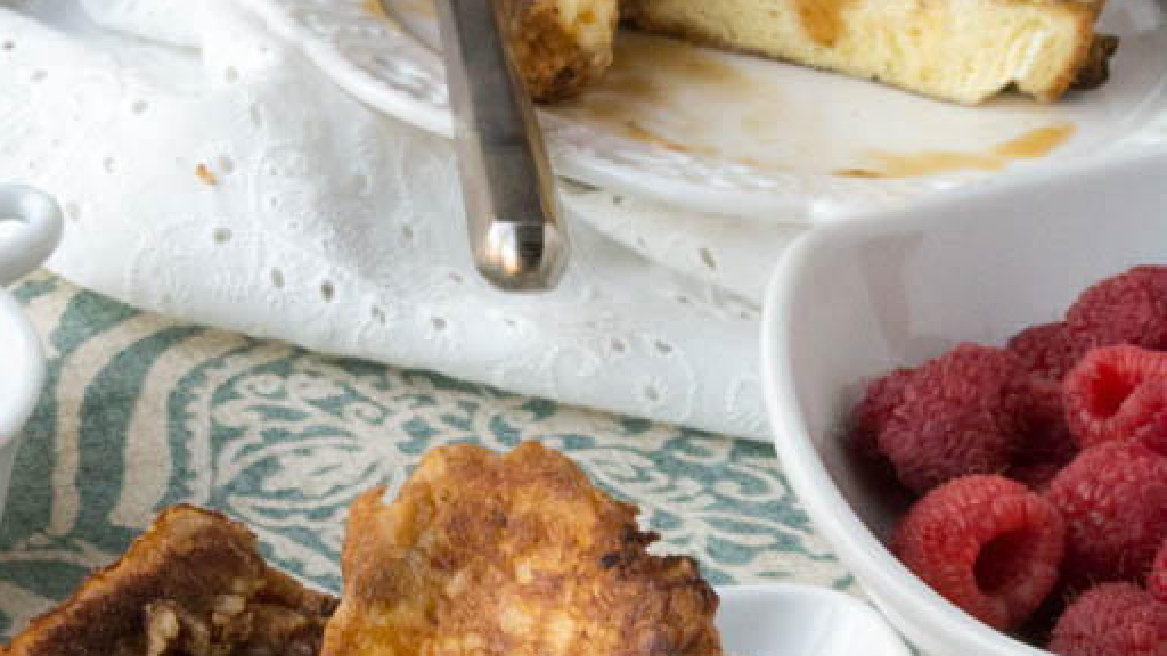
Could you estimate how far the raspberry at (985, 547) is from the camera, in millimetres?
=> 527 mm
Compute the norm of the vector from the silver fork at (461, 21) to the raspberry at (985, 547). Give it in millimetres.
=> 172 mm
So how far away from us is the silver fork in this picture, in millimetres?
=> 646 mm
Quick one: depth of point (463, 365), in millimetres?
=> 652 mm
